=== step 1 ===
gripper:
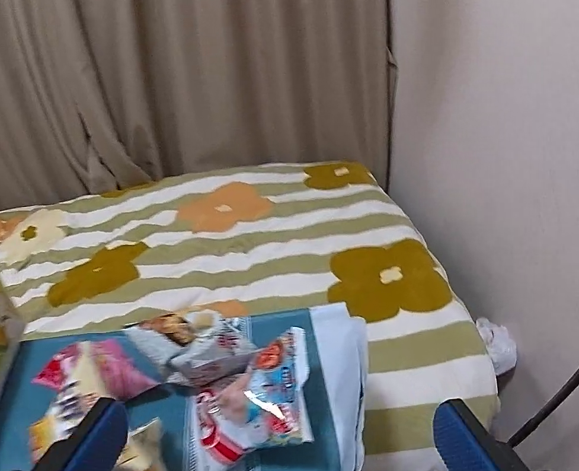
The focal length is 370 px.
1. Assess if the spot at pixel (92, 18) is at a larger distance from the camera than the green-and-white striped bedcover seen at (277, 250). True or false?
true
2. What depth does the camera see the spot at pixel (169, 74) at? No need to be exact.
~121 centimetres
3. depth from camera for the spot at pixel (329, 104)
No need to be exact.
~132 centimetres
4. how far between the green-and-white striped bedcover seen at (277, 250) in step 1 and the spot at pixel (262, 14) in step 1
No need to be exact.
~88 centimetres
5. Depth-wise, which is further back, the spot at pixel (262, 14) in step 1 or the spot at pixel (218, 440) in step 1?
the spot at pixel (262, 14) in step 1
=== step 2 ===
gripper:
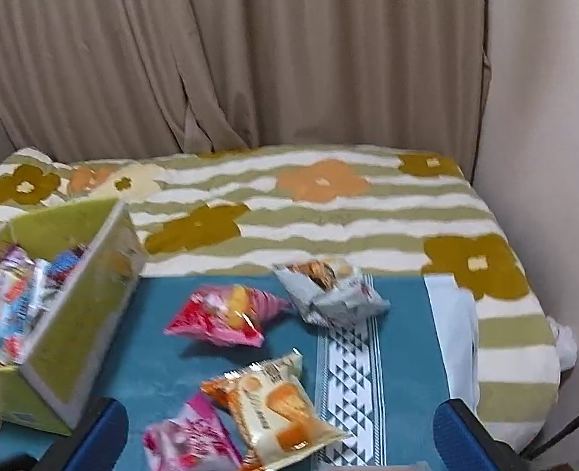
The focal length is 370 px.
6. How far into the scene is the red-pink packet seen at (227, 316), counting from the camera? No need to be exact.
~36 centimetres
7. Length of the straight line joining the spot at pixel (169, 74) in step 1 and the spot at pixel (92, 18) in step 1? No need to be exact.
~40 centimetres
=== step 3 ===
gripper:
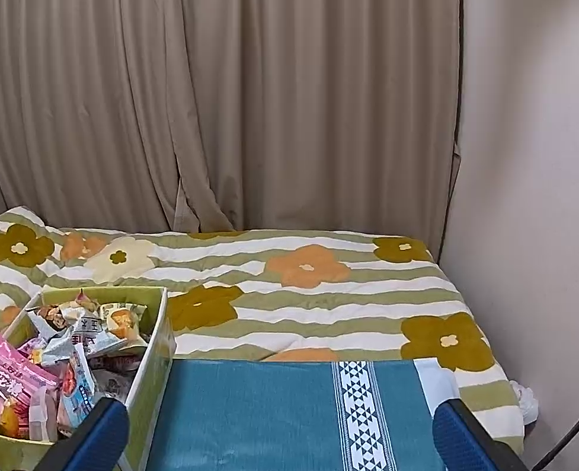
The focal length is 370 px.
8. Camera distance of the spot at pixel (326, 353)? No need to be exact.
~83 centimetres
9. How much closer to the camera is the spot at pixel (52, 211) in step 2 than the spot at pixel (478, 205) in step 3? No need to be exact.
75 centimetres
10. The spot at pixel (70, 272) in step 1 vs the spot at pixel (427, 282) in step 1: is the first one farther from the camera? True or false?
true
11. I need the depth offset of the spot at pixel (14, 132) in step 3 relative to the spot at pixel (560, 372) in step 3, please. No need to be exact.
~70 centimetres
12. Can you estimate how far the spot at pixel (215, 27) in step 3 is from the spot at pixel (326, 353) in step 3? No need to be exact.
~131 centimetres
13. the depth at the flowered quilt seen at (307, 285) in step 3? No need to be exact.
~111 centimetres
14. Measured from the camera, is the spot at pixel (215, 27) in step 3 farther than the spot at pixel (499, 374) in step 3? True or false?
true
